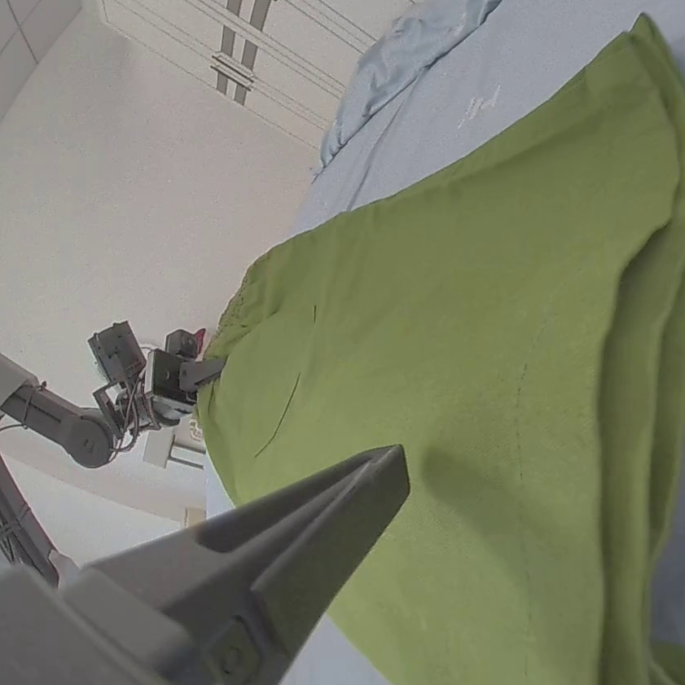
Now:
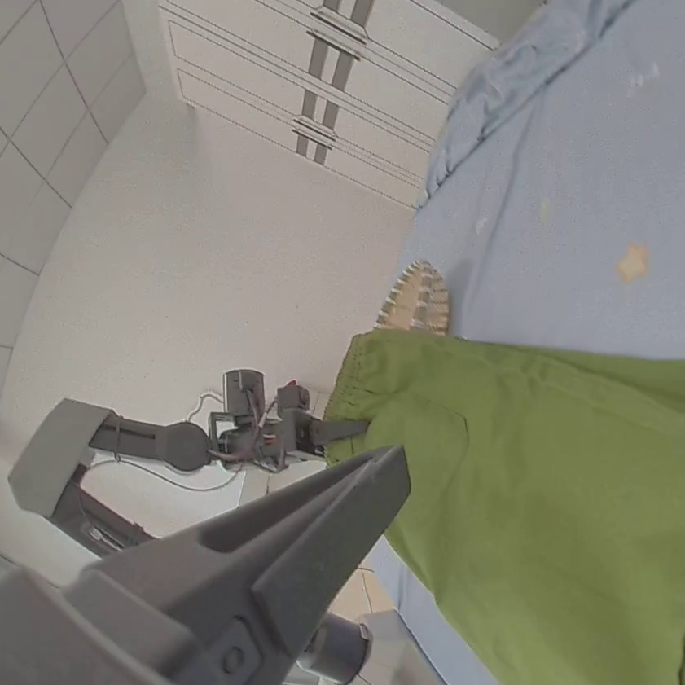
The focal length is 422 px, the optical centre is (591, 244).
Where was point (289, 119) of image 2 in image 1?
[208, 54]
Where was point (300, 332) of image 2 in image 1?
[211, 279]
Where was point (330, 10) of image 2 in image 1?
out of view
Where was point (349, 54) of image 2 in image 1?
out of view
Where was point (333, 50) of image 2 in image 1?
out of view
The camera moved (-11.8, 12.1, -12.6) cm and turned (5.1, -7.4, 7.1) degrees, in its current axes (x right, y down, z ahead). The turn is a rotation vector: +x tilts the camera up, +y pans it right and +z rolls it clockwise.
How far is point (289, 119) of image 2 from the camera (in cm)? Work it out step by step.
Match in image 1: (208, 54)
Lens distortion: too large to triangulate
Depth ≈ 192.6 cm
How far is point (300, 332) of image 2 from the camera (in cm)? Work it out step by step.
Match in image 1: (211, 279)
Lens distortion: too large to triangulate
Depth ≈ 283.9 cm
